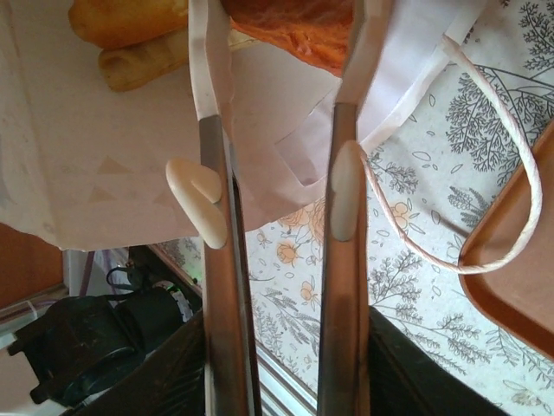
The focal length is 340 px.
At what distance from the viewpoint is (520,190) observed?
0.173 metres

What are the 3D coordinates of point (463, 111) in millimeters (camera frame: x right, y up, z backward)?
(102, 55, -184)

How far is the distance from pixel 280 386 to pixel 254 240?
0.490ft

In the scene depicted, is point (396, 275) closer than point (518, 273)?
No

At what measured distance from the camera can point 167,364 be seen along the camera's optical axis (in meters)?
0.062

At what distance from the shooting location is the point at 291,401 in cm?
32.7

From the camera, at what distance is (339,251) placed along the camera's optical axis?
0.077 m

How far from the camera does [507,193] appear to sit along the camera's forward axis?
17.5cm

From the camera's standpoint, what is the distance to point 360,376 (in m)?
0.071

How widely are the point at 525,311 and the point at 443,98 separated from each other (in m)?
0.127

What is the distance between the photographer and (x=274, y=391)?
338mm

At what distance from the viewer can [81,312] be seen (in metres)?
0.305

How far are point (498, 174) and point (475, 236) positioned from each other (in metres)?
0.035

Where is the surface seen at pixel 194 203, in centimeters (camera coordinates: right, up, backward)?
(-2.0, 0.2, -8.1)

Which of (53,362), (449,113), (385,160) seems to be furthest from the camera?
(53,362)

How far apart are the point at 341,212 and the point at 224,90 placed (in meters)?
0.053

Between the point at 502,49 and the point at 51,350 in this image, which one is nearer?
the point at 502,49

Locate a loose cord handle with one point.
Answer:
(531, 173)
